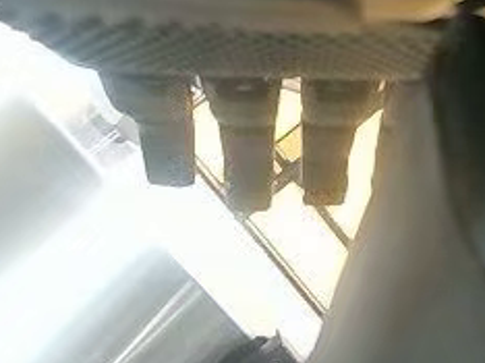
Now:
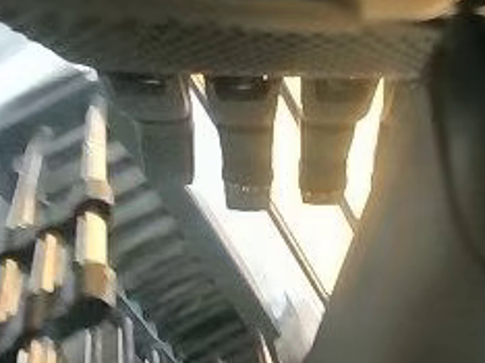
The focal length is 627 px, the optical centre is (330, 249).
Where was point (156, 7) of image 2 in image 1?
on the gripper
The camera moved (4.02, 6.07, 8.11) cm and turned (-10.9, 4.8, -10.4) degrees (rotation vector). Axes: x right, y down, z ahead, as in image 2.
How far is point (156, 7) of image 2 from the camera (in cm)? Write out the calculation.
In image 1: it moves with the camera, so can't triangulate
Estimated depth ≈ 6.0 cm
